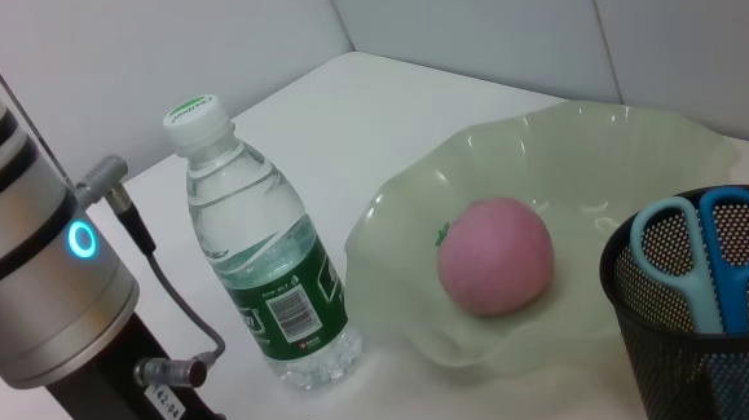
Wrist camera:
Jaw opening for the peach? -> 6.6 cm
Give me the direct distance from the fruit plate at pixel column 660, row 150 to the peach at pixel column 494, row 256. -> 12.5 cm
If I'm looking through this camera, how far away is the fruit plate? -> 46.1 cm
